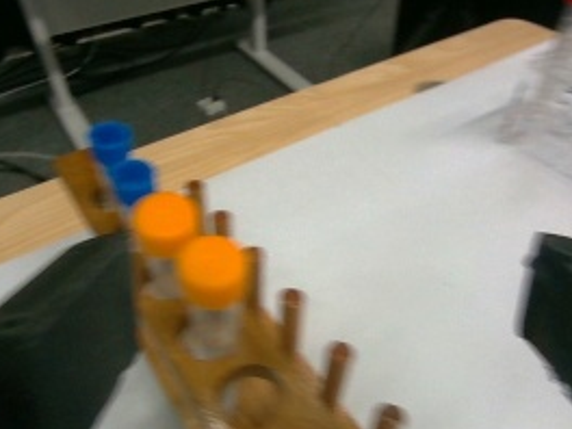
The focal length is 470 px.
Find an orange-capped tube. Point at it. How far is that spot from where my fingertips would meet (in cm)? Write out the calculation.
Where the fingertips would meet: pixel (329, 268), depth ≈ 11.2 cm
Orange-capped tube: pixel (211, 258), depth ≈ 13.6 cm
Ahead = object depth − fingertip depth = 13.6 − 11.2 = 2.4 cm
Right of the fingertips ≈ -3.2 cm
Down from the fingertips ≈ -0.1 cm
Total distance = √(ahead² + right² + down²) = √(2.4² + (-3.2)² + (-0.1)²) = 4.0 cm
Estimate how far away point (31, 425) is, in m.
0.063
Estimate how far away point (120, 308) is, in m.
0.083
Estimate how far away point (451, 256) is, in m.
0.307
